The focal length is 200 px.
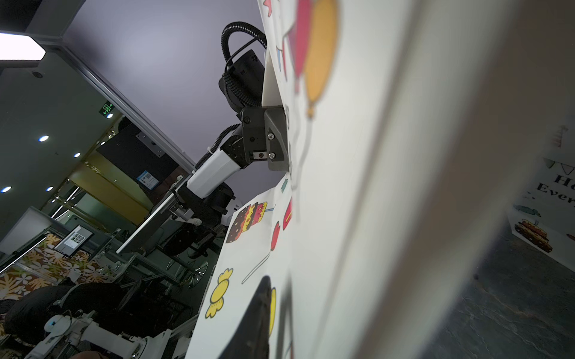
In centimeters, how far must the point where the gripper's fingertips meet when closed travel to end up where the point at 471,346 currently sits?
41.6

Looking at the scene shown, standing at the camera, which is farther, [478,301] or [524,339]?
[478,301]

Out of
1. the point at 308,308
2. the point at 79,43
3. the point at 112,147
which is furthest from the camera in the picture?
the point at 112,147

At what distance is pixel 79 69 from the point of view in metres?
0.61

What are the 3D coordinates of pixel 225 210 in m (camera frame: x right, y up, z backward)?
(-0.164, -0.087, -0.517)

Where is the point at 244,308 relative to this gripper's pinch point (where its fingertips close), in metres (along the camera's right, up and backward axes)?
(-0.028, -0.026, -0.027)

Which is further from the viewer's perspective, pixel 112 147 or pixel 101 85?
pixel 112 147

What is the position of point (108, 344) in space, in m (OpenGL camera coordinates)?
(-0.656, -0.578, -0.731)

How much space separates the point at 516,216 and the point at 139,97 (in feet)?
3.26

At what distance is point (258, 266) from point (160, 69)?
0.73 meters

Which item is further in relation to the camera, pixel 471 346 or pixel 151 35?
pixel 151 35

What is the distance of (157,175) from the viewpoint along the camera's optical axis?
0.84 meters

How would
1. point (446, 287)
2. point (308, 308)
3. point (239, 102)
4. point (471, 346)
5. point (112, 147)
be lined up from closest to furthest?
point (446, 287) → point (308, 308) → point (239, 102) → point (471, 346) → point (112, 147)

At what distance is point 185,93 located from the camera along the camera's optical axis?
2.213ft

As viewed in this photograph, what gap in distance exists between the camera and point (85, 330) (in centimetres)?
70.1

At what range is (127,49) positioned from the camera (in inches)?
24.09

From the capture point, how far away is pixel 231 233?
20.8cm

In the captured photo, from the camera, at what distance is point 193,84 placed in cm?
66.4

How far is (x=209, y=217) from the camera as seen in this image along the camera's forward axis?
496 mm

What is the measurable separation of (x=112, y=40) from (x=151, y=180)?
45.7 cm

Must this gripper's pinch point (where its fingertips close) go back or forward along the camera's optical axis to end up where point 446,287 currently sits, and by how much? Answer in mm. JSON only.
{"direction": "back", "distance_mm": 53}

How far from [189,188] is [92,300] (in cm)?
244.3

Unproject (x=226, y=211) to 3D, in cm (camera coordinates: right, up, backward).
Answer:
(-16.1, -8.8, -51.9)

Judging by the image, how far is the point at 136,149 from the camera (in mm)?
790

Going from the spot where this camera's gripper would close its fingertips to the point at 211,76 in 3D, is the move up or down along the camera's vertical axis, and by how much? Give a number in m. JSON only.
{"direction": "up", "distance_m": 0.350}

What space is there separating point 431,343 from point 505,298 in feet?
0.45

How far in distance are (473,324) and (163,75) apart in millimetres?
940
